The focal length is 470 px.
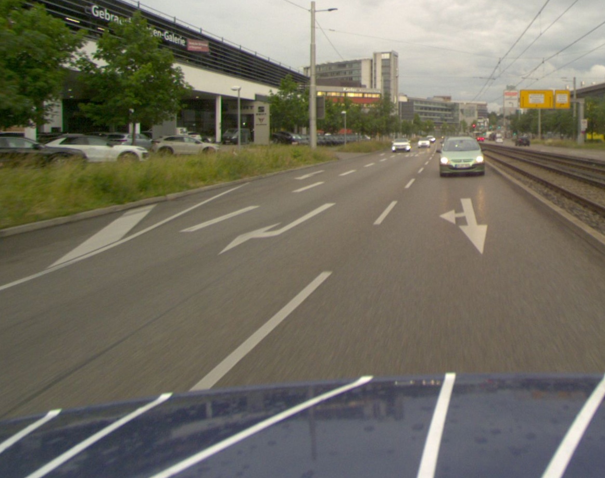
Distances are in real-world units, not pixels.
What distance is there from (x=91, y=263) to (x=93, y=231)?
307cm

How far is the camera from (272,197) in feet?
49.6

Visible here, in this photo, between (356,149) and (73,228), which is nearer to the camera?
(73,228)

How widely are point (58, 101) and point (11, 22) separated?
15.0 ft

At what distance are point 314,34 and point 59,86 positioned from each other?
16998mm

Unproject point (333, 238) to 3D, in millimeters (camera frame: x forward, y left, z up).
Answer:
(8426, -598, 10)

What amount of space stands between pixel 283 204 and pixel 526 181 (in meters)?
8.49

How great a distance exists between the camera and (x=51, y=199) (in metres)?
12.9

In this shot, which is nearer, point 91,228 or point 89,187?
point 91,228

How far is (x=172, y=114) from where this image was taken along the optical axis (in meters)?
32.5

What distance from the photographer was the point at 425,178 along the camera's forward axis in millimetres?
17964

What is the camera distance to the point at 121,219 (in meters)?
12.7

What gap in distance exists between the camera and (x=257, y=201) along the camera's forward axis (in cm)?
1429

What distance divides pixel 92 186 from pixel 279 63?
70.3 m

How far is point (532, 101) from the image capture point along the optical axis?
60.5m

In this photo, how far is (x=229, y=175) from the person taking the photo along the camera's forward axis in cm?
2005

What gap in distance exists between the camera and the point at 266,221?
1077 cm

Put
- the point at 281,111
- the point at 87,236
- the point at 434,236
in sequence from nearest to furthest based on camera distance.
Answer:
the point at 434,236 → the point at 87,236 → the point at 281,111

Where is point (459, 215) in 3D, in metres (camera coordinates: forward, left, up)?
(9.37, -3.18, 0.38)

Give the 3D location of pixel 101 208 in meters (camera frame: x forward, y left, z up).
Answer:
(13.20, 4.39, 0.86)

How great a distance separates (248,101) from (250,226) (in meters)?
64.1

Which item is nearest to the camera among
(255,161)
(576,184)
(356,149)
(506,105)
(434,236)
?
(434,236)

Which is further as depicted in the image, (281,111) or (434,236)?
(281,111)
